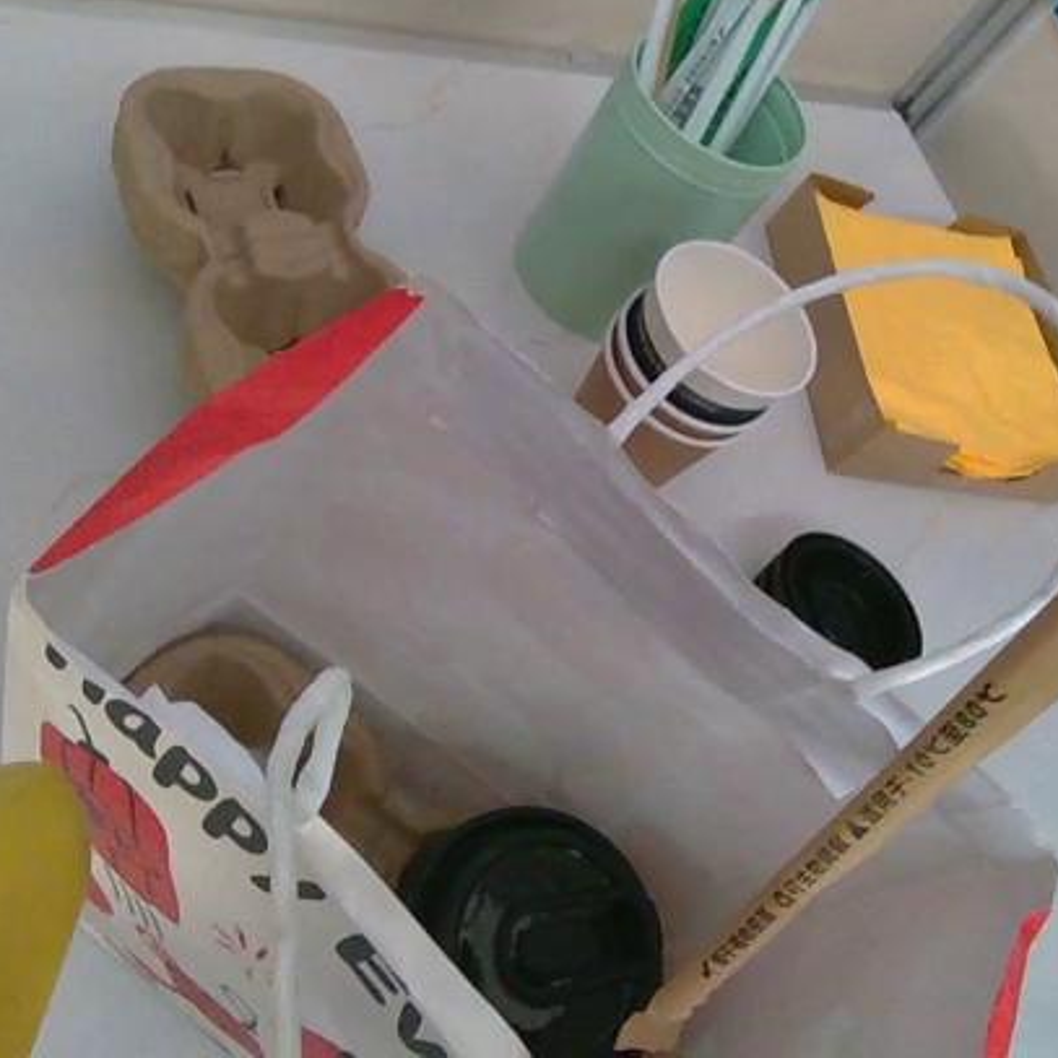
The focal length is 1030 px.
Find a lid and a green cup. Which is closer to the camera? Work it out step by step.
Lid: at (534, 903), depth ~ 31.2 cm
Green cup: at (638, 188), depth ~ 52.2 cm
Compare the depths: 31.2 < 52.2
Closer: lid
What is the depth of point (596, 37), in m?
0.77
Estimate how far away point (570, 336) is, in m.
0.61
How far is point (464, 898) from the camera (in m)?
0.31
